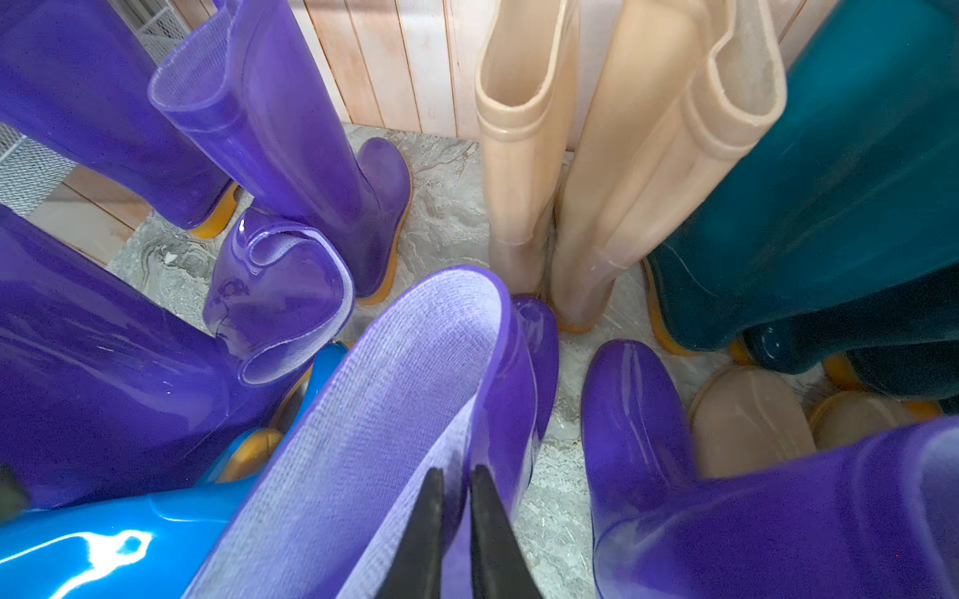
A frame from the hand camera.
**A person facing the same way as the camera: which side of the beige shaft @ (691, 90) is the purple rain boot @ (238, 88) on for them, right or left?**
left

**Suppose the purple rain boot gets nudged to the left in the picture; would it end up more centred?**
no

